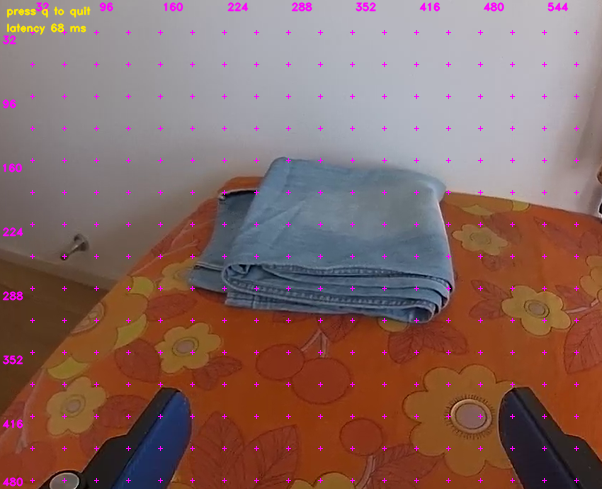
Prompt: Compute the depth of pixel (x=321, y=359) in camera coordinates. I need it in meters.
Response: About 0.367 meters

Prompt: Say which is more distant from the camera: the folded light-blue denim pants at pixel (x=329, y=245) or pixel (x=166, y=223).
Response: Pixel (x=166, y=223)

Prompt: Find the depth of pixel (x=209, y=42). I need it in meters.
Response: About 0.619 meters

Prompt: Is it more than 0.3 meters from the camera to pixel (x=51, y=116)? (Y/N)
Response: Y

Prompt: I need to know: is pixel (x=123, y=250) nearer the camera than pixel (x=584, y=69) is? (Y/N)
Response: N

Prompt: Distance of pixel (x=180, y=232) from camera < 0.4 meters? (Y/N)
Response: N

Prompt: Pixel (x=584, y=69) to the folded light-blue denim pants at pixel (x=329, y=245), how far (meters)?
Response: About 0.408 meters

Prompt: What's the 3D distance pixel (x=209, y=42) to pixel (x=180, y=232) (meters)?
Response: About 0.300 meters

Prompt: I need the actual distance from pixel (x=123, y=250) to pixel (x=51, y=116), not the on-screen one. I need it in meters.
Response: About 0.356 meters

